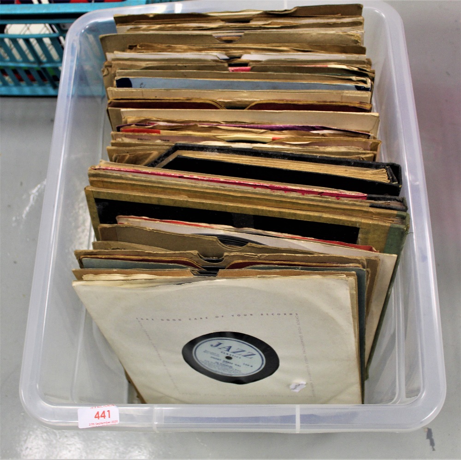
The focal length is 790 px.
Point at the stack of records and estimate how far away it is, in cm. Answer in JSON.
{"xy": [242, 208], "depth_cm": 82.9}
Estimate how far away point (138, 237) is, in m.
0.852
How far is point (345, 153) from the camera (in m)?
0.855
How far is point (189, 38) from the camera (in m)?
0.920
